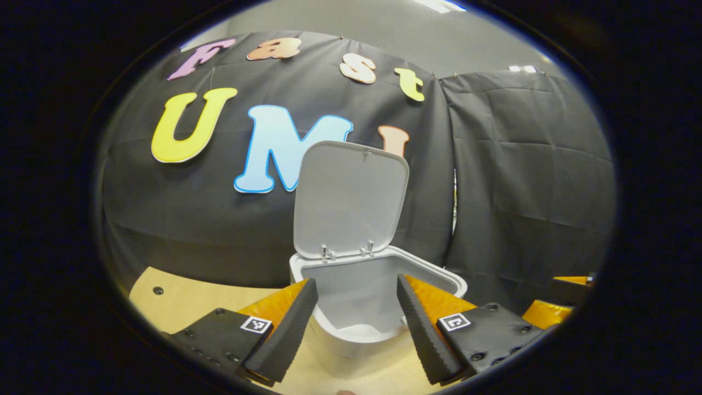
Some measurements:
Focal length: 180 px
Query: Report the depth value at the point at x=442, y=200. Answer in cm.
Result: 92.7 cm
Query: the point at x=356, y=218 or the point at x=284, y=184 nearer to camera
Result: the point at x=356, y=218
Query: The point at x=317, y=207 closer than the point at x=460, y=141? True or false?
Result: true
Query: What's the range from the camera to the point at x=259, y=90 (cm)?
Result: 48.9 cm
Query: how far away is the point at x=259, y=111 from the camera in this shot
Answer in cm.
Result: 49.5 cm
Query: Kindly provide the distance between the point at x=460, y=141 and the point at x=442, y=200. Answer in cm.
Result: 45.6 cm
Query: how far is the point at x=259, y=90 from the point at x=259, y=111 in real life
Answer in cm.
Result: 12.6 cm
